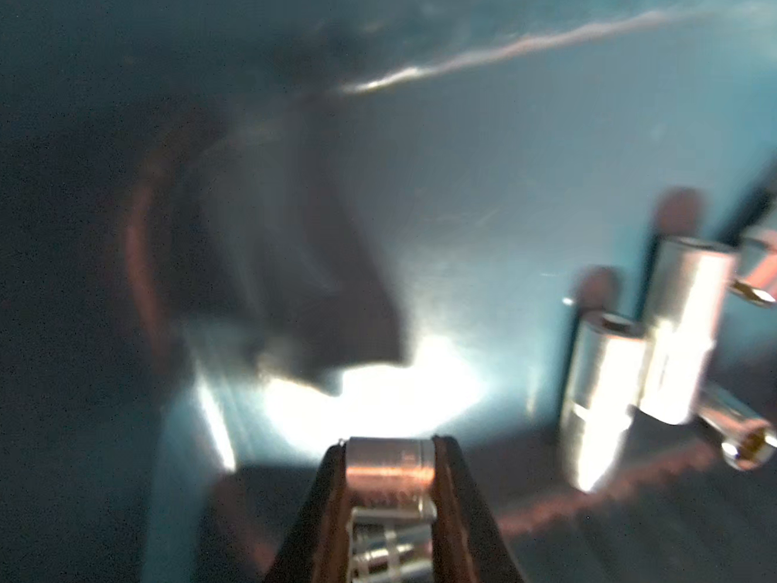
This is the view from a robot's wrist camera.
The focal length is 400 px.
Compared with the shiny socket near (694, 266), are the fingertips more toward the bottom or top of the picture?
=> The fingertips are nearer the bottom of the picture than the shiny socket near (694, 266).
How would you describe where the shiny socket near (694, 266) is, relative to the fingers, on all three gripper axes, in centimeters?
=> The hand-frame displacement from the fingertips to the shiny socket near (694, 266) is 7.8 cm right, 3.6 cm up and 2.5 cm forward.
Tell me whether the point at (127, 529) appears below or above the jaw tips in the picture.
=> The point at (127, 529) appears below the jaw tips in the picture.
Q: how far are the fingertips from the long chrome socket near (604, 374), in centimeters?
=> The gap between the jaw tips and the long chrome socket near (604, 374) is about 6.1 cm.
